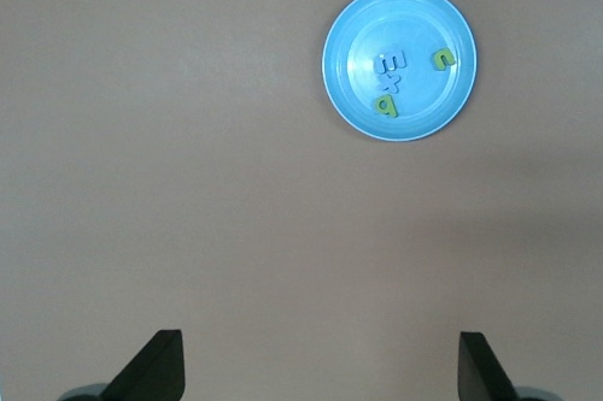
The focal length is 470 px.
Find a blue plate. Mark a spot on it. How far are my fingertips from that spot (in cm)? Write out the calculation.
Where the fingertips would meet: pixel (320, 358), depth ≈ 16.4 cm
Blue plate: pixel (400, 53), depth ≈ 62.4 cm
Ahead = object depth − fingertip depth = 62.4 − 16.4 = 46.0 cm
Right of the fingertips ≈ 7.8 cm
Down from the fingertips ≈ -23.4 cm
Straight-line distance = √(ahead² + right² + down²) = √(46.0² + 7.8² + (-23.4)²) = 52.2 cm
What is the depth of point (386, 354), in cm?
70.3
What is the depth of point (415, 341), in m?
0.696
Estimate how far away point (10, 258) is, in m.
0.732
